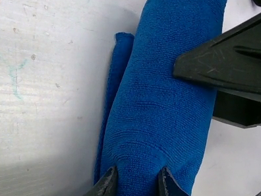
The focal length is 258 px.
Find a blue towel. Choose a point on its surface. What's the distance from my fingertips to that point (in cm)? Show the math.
Where the fingertips would meet: at (139, 172), depth ≈ 14.8 cm
Blue towel: at (156, 107), depth ≈ 14.1 cm
Forward = object depth - fingertip depth = 14.1 - 14.8 = -0.7 cm
Right of the fingertips ≈ 1.0 cm
Down from the fingertips ≈ -3.6 cm
Total distance = √(forward² + right² + down²) = √((-0.7)² + 1.0² + (-3.6)²) = 3.8 cm
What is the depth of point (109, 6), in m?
0.193
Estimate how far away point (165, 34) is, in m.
0.156
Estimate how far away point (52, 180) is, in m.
0.145
